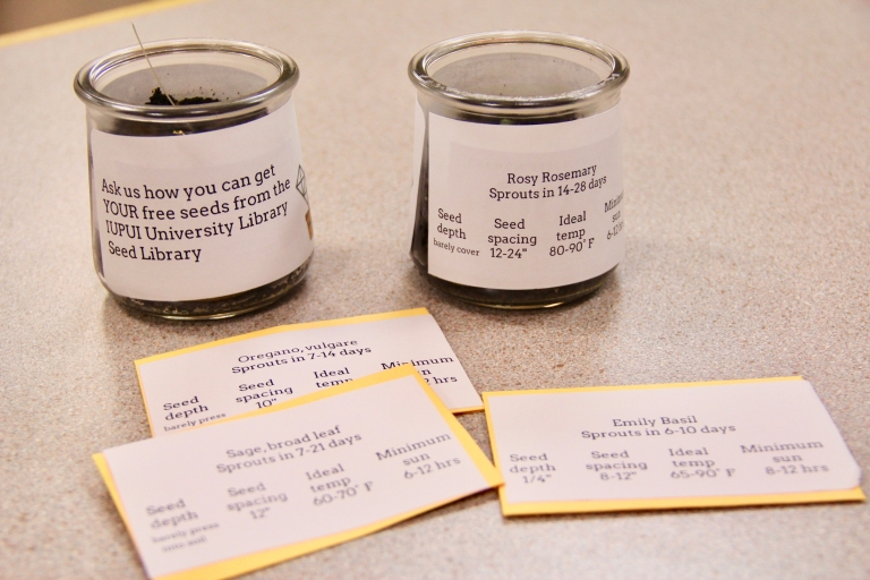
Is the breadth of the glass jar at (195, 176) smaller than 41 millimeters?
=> No
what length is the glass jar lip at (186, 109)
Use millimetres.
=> Around 67 millimeters long.
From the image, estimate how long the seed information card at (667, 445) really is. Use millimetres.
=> Roughly 95 millimeters.
